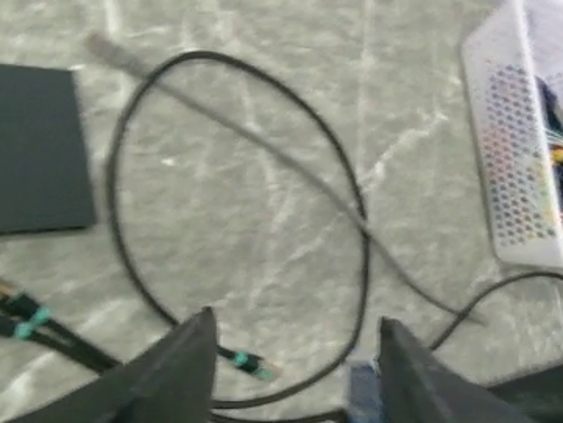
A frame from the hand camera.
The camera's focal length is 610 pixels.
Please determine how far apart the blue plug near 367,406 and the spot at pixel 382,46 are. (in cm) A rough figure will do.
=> 56
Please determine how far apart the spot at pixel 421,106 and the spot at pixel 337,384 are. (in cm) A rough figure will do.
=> 33
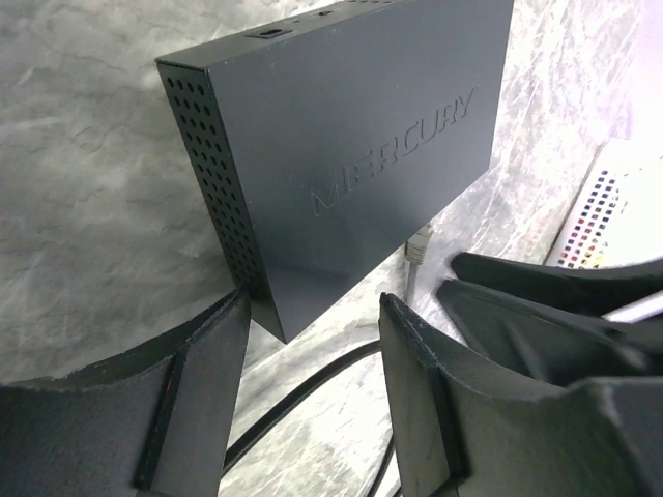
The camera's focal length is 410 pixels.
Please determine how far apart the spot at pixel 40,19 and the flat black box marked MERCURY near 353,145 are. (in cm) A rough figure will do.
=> 9
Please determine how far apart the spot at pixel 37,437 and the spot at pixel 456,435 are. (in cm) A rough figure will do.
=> 6
